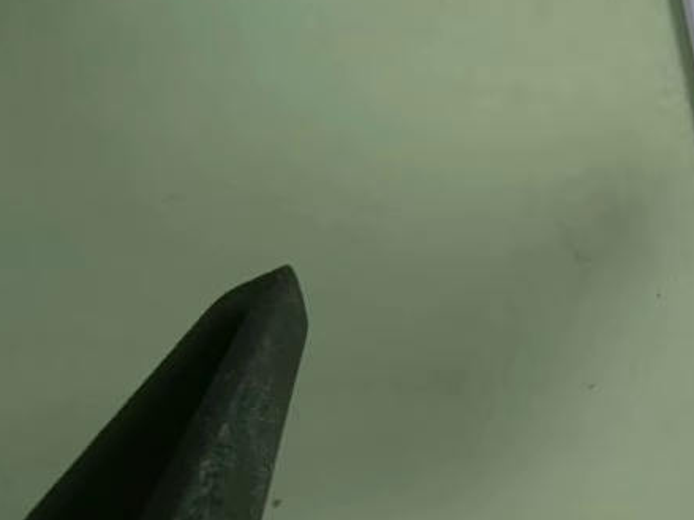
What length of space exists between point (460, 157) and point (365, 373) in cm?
4.8

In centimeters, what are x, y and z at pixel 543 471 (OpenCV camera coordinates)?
(4.0, 4.4, 20.7)

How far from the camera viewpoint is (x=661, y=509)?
203 millimetres

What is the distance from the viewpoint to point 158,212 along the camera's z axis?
217mm

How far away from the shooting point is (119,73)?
21.9 centimetres

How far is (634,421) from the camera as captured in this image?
204 mm

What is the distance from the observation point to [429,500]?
21.0 cm

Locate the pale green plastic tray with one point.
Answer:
(68, 78)

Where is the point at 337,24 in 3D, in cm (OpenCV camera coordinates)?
(-0.1, -4.7, 21.4)

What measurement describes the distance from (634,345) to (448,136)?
0.057 m

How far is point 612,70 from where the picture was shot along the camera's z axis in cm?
20.7

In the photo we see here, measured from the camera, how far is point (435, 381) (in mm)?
210

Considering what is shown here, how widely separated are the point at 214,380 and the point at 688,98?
138mm

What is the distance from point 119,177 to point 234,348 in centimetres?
11.8

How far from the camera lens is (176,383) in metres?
0.103
